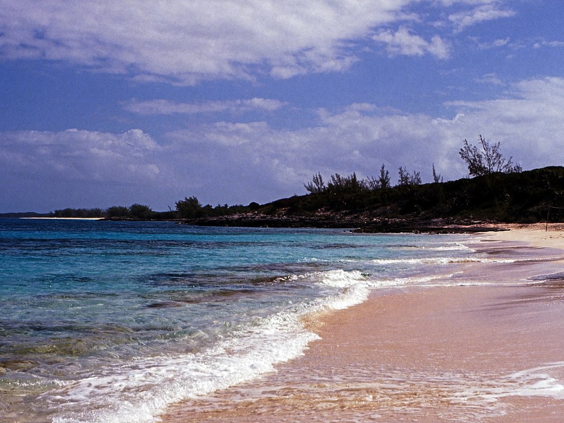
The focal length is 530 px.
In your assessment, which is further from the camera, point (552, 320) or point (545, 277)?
point (545, 277)

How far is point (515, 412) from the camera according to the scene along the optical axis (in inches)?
134

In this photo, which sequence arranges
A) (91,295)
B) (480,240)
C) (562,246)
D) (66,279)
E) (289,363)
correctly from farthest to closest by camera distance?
(480,240), (562,246), (66,279), (91,295), (289,363)

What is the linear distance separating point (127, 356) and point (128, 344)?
58cm

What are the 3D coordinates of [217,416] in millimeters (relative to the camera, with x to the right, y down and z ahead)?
(-456, 1460, 3741)

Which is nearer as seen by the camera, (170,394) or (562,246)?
(170,394)

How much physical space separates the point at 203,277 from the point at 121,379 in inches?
359

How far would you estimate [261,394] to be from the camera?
427cm

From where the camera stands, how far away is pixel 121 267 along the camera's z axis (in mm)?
16389

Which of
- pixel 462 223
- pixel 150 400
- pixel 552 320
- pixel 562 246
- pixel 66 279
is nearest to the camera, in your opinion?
pixel 150 400

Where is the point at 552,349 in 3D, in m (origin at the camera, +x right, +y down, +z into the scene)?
(2.58, 1.32, 5.04)

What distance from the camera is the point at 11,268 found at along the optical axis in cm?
1581

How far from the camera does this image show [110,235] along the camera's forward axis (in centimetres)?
4509

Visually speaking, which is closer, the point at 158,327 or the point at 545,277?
the point at 158,327

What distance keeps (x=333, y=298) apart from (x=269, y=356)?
4516 mm

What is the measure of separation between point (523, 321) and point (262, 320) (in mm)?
3506

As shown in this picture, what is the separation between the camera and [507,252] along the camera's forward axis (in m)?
20.3

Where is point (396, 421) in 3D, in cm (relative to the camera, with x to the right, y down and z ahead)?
(74, 136, 341)

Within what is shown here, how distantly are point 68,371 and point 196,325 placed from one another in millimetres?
2397

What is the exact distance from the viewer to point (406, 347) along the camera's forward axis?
5.81 m

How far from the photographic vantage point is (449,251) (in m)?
22.0

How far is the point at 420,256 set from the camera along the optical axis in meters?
20.1

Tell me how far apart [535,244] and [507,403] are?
23.1 m
